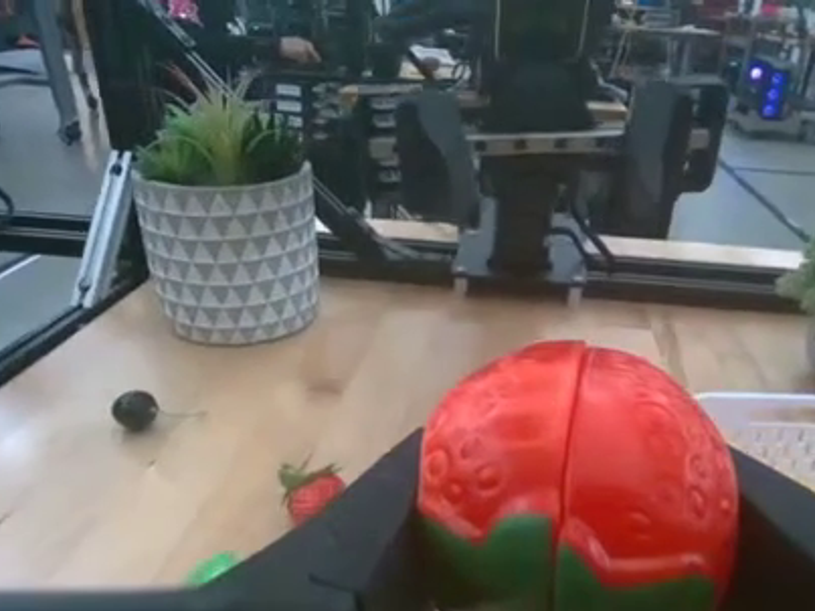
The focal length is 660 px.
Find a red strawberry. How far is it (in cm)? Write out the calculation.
Location: (314, 486)
Edge pixels: (283, 498), (340, 477)
Span in the image = √((340 − 283)² + (498 − 477)²) = 61 px
Real span ≈ 3.1 cm
Depth = focal length × real span / span in the image = 660 × 3.1 / 61 = 33.5 cm
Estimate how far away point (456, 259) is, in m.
0.631
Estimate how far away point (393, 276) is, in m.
0.637
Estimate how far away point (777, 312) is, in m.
0.628
